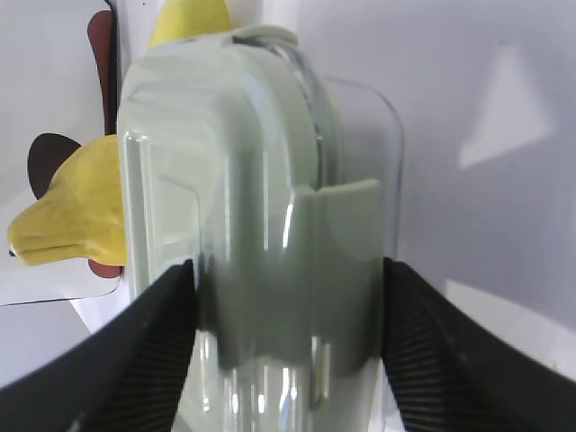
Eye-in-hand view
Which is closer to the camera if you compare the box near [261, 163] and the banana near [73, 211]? the box
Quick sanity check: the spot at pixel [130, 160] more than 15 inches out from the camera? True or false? false
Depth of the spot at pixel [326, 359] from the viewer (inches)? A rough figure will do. approx. 4 inches
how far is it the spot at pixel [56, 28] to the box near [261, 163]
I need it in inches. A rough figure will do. approx. 11 inches
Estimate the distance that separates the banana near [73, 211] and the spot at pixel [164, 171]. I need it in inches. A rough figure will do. approx. 5 inches
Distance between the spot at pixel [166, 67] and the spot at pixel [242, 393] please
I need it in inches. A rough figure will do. approx. 4 inches
